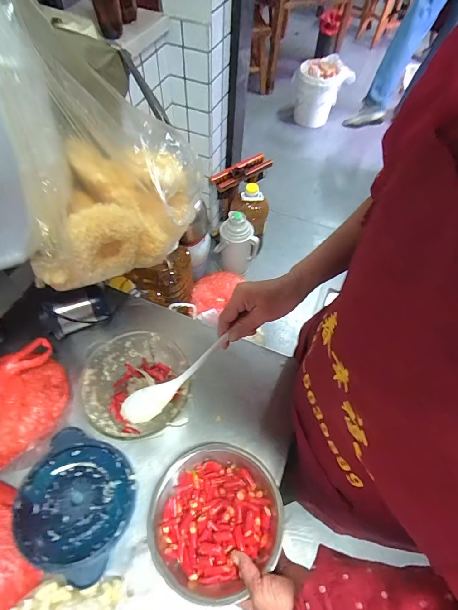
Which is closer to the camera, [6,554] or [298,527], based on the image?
[6,554]

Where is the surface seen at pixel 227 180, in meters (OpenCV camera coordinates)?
(-0.008, -0.581, 1.506)

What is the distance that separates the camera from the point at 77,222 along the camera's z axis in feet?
1.408

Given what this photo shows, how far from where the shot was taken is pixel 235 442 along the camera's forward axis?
0.560 meters

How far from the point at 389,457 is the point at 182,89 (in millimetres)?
1392

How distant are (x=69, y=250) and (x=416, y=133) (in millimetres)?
412

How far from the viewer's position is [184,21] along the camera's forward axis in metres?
1.080

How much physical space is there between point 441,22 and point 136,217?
8.720 ft

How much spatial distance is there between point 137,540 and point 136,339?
30.5cm

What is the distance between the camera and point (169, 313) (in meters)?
0.709

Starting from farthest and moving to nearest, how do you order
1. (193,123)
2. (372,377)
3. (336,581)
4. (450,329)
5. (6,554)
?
(193,123)
(6,554)
(336,581)
(372,377)
(450,329)

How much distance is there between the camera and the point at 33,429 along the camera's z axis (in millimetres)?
513

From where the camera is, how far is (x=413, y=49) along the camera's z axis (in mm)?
2005

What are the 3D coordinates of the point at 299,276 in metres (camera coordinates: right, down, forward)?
(0.095, -0.038, 0.439)

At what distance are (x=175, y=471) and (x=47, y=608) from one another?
0.748ft

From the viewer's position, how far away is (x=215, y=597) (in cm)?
40.6

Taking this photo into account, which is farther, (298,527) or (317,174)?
(317,174)

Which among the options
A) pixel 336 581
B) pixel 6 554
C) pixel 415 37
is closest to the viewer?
pixel 336 581

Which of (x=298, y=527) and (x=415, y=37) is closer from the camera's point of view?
(x=298, y=527)

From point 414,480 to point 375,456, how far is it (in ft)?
0.118

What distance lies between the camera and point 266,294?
1.415 ft

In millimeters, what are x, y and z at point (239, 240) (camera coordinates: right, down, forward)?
(45, -290, 1461)

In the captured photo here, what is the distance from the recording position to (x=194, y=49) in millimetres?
1130
